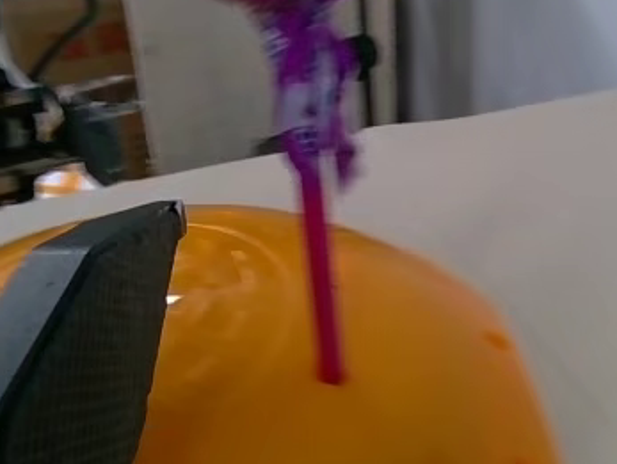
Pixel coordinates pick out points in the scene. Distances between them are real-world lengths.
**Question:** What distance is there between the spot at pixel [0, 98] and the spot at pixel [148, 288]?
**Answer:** 0.246 meters.

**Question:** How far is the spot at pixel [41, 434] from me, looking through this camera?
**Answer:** 0.066 meters.

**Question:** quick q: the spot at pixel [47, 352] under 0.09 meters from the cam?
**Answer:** Yes.

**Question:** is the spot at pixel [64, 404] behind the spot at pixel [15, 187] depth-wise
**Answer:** No.

